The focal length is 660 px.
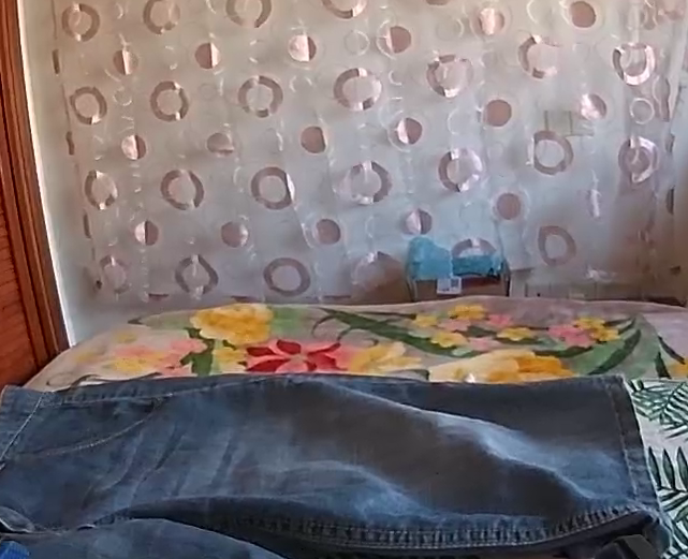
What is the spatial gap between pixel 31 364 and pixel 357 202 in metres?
1.08

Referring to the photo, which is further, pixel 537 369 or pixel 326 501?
pixel 537 369

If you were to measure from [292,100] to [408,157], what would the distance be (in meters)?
0.39

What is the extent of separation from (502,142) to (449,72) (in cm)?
26.0

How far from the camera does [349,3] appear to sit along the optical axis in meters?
1.88

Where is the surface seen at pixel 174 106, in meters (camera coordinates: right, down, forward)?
(-0.530, -0.553, 2.006)

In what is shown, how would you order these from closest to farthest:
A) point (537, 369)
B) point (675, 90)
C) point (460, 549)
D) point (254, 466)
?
1. point (460, 549)
2. point (254, 466)
3. point (537, 369)
4. point (675, 90)

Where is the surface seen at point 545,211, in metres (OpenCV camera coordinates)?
(0.605, -0.208, 1.926)

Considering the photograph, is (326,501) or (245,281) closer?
(326,501)

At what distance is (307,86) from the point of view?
1.95 metres

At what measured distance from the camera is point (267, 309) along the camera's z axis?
4.810ft

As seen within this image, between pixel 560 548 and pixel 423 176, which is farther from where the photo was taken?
pixel 423 176

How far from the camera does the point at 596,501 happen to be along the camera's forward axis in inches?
8.50

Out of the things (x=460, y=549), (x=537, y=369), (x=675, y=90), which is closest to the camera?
(x=460, y=549)

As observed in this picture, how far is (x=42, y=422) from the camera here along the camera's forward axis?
13.22 inches

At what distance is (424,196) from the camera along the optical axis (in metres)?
1.98

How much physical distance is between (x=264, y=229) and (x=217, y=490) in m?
1.85

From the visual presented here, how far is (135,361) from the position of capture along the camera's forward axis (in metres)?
1.12

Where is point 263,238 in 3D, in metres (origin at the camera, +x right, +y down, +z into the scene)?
(-0.251, -0.129, 2.069)

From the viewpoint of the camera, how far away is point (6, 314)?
4.030ft

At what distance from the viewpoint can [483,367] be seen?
1037 millimetres

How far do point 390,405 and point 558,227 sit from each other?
174.2 centimetres

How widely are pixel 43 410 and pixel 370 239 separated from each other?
1.71 metres
